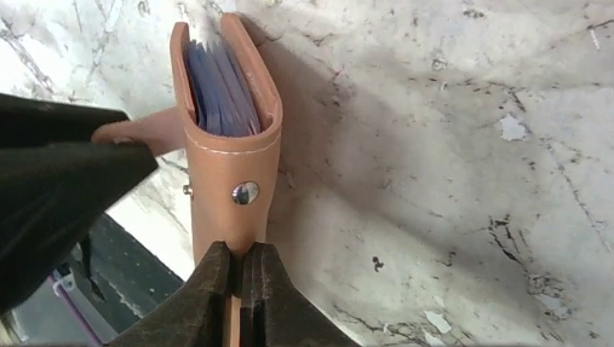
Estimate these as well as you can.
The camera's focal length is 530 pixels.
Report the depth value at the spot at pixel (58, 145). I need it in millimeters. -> approximately 173 millimeters
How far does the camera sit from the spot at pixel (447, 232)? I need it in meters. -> approximately 0.147 meters
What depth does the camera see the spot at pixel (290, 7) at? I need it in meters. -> approximately 0.157 meters
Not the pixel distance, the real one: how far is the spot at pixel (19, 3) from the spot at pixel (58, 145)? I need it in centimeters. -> approximately 18.5 centimeters
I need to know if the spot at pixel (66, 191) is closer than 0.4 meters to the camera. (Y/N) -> Y
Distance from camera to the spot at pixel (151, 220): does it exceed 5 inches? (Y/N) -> Y
